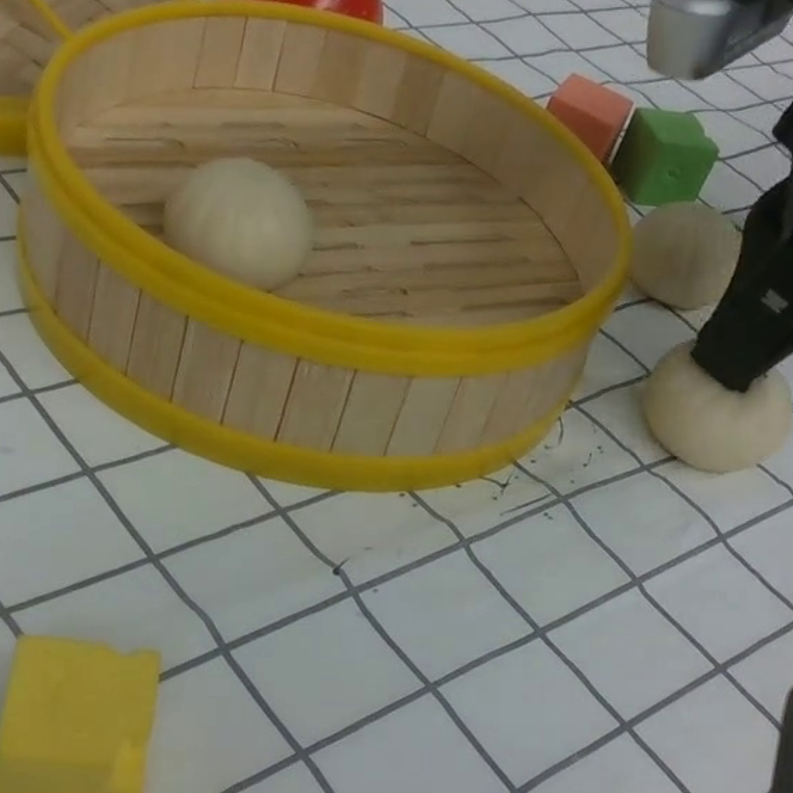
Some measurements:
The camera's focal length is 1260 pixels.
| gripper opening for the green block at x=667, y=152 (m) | 0.046 |
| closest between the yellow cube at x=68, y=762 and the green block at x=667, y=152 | yellow cube |
